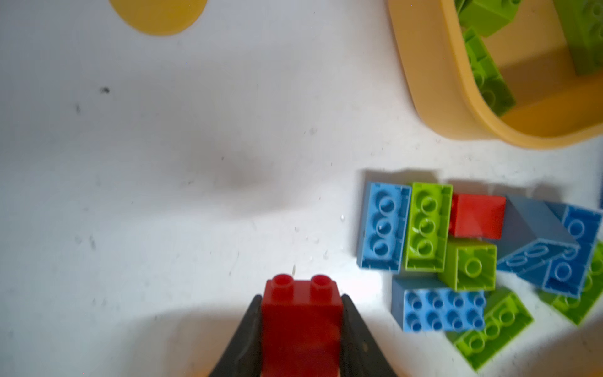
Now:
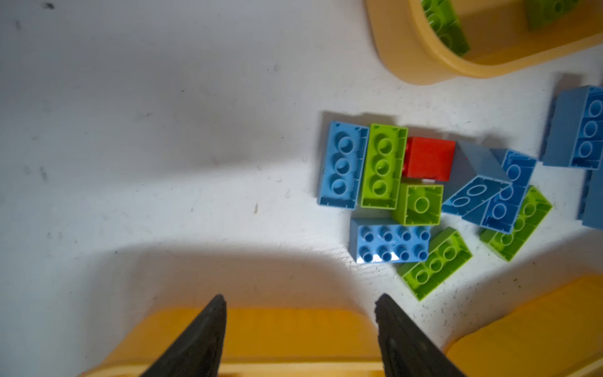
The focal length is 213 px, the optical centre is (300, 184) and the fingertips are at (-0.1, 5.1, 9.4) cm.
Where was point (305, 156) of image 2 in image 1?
[343, 215]
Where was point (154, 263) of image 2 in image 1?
[193, 328]
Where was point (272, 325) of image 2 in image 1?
out of view
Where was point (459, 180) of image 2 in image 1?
[514, 239]
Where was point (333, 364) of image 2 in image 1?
out of view
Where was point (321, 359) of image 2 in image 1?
out of view
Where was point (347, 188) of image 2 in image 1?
[389, 249]
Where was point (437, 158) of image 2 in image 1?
[487, 215]
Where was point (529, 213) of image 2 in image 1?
[597, 269]
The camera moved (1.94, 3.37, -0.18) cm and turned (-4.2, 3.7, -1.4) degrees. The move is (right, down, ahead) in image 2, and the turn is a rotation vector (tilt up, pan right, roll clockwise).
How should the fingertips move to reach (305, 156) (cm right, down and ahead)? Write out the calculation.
Same point in image 1: (343, 215)
Lens distortion: small, but non-square pixels can throw off triangulation
Depth: about 17.9 cm
Right of the camera: about 0.4 cm
Down from the camera: about -2.2 cm
From the fingertips = (right, down, depth) - fingertips = (0.4, -2.2, 17.9) - (-0.1, 5.1, 9.4) = (0.5, -7.3, 8.5) cm
Would closing now pinch that exact spot? no
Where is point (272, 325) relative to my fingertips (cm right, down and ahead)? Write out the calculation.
Same point in image 1: out of view, so can't triangulate
Depth: about 17.0 cm
Right of the camera: about -2.3 cm
Down from the camera: about 10.6 cm
From the fingertips = (right, down, depth) - fingertips = (-2.3, 10.6, 17.0) - (-0.1, 5.1, 9.4) = (-2.2, 5.5, 7.6) cm
Would closing now pinch that exact spot? no
